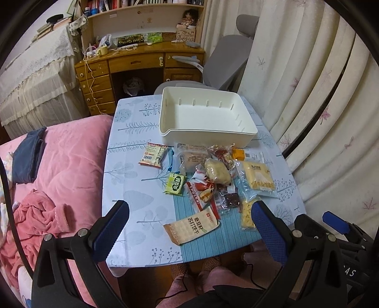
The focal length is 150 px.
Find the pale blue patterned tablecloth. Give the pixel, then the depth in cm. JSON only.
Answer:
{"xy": [128, 166], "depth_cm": 40.6}

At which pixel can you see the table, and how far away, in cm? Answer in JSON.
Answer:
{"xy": [133, 189], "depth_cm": 36.9}

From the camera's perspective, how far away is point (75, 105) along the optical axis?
1028 millimetres

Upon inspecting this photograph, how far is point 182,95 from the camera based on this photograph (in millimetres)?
545

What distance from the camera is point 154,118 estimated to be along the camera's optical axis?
1.723ft

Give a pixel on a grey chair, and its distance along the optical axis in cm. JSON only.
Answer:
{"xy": [227, 63], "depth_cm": 70.9}

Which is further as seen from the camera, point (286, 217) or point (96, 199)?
point (96, 199)

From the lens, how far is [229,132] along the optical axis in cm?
40.7

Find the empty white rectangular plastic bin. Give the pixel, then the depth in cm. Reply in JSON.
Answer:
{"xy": [206, 139], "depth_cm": 43.3}

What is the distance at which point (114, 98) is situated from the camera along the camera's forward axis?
1.18 meters

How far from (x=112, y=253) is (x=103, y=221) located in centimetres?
30.0

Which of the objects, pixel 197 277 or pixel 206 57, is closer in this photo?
pixel 197 277

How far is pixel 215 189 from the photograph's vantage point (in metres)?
0.36

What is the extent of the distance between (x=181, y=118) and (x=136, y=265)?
504 mm

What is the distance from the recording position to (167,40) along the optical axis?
1138mm

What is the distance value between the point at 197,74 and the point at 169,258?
4.403ft

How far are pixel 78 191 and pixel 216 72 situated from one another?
1.01 metres

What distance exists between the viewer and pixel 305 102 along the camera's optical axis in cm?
34.2

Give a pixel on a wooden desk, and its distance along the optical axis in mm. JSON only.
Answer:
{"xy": [139, 62], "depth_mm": 953}

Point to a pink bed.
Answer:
[62,161]

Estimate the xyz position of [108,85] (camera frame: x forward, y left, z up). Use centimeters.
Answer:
(105.1, 72.4, 67.6)

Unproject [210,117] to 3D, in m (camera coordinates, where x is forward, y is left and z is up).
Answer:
(0.559, -0.087, 0.171)

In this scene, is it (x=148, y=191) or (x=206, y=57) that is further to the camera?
(x=206, y=57)
